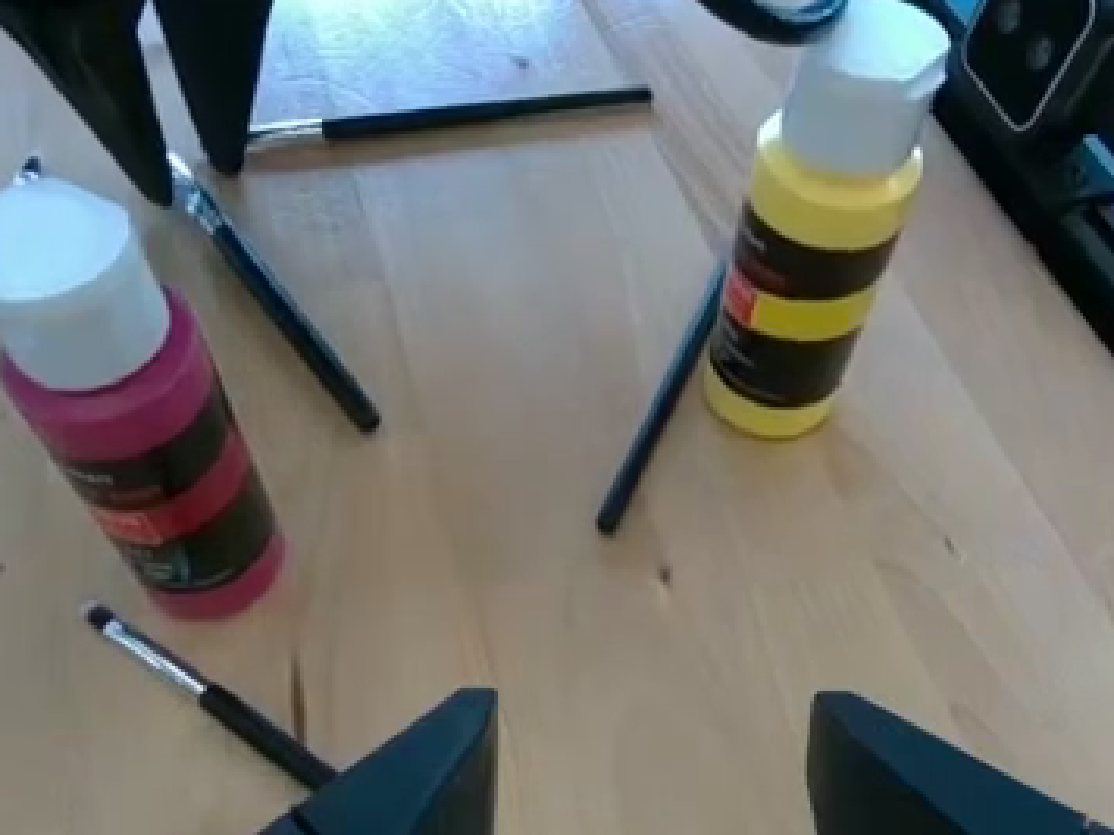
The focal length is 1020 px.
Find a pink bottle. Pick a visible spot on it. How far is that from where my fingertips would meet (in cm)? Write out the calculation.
Where the fingertips would meet: at (650, 734), depth ≈ 11.0 cm
Pink bottle: at (104, 370), depth ≈ 16.4 cm
Forward = object depth - fingertip depth = 16.4 - 11.0 = 5.4 cm
Right of the fingertips ≈ -8.3 cm
Down from the fingertips ≈ -4.9 cm
Total distance = √(forward² + right² + down²) = √(5.4² + (-8.3)² + (-4.9)²) = 11.0 cm
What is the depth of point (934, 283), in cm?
29.0
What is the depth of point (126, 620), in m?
0.230
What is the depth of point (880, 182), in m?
0.201
